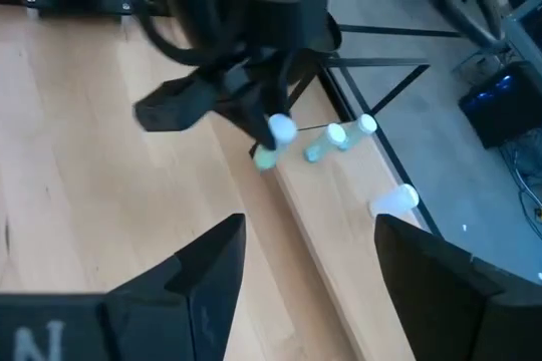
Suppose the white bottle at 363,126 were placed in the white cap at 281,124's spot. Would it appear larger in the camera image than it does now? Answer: Yes
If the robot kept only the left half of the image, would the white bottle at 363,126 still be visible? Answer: No
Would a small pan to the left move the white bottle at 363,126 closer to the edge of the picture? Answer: Yes
